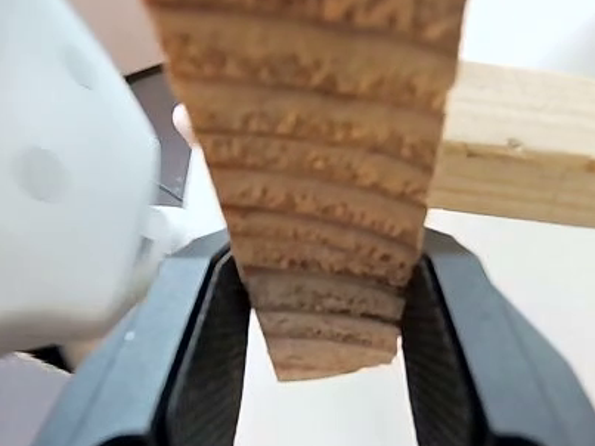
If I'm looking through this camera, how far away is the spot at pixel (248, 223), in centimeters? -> Roughly 7cm.
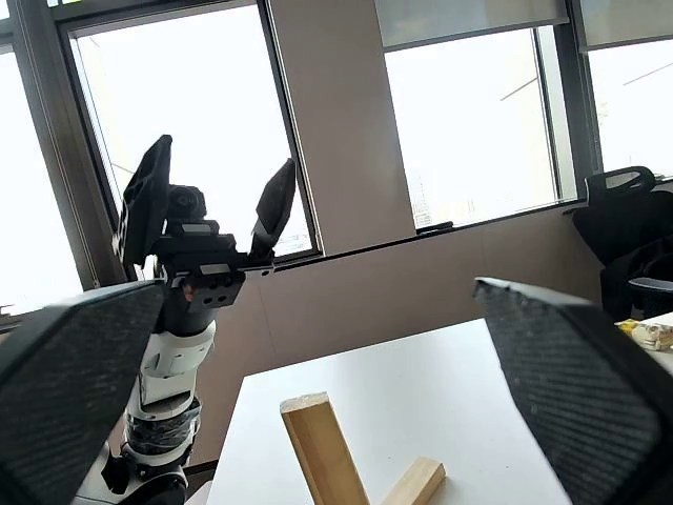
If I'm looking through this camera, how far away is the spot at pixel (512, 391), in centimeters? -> Roughly 8cm.
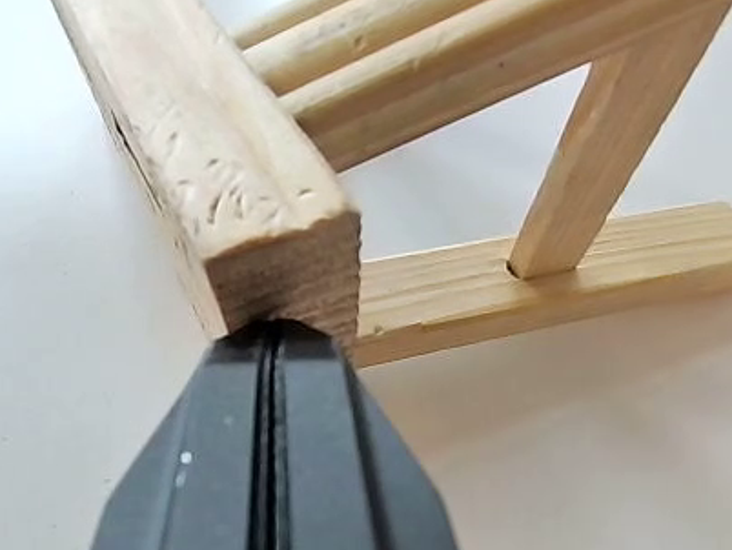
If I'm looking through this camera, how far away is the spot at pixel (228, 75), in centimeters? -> Roughly 10cm.
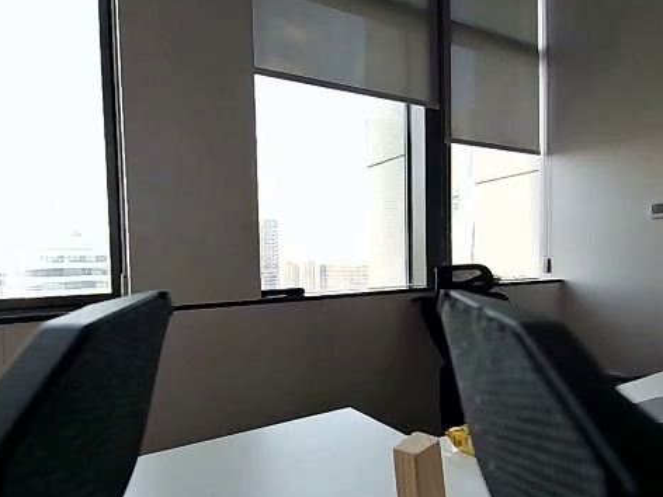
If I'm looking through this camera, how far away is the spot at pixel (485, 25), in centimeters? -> Roughly 230cm.
